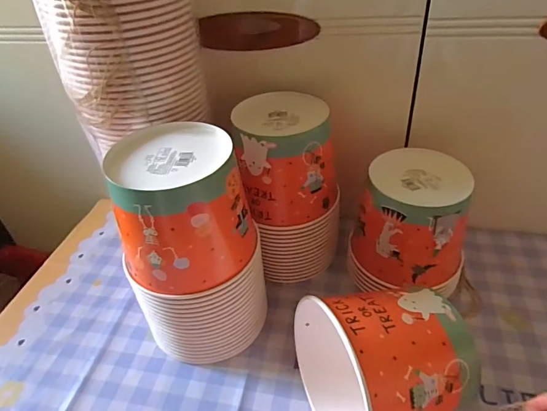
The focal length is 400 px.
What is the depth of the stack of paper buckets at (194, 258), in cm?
48.6
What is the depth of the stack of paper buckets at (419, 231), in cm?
56.3
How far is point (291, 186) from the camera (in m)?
0.515
